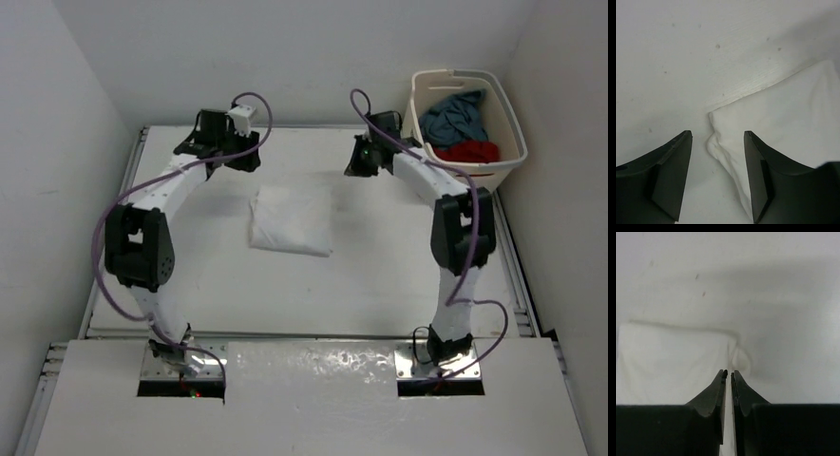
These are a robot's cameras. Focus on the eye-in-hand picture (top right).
What's the range from the camera to the folded white shirt @ <793, 126>?
A: 44.6 centimetres
B: 31.2 centimetres
Answer: B
Need depth of the spot at pixel <668, 107> from the camera.
A: 18.9 centimetres
B: 28.7 centimetres
Answer: B
Tell me how far it is between the spot at pixel <819, 68> and the folded white shirt @ <793, 126>.
A: 6.4 centimetres
B: 19.8 centimetres
C: 11.2 centimetres
Answer: C
distance camera the spot at pixel <656, 179>
A: 14.2 centimetres
B: 3.7 centimetres
C: 7.3 centimetres
Answer: C
Along the viewing direction, how far away is the spot at pixel <721, 153>?
A: 84.9 centimetres
B: 144.1 centimetres
C: 50.1 centimetres
D: 29.5 centimetres
Answer: D
What's the spatial distance between the spot at pixel <678, 158> and the spot at pixel <656, 179>?
A: 2.0 centimetres
B: 1.2 centimetres
C: 5.6 centimetres
D: 3.3 centimetres
Answer: D
How far does the spot at pixel <796, 129> lie from the point of view of this shot?
A: 14.4 centimetres
B: 31.2 centimetres
C: 67.8 centimetres
D: 147.0 centimetres
Answer: B
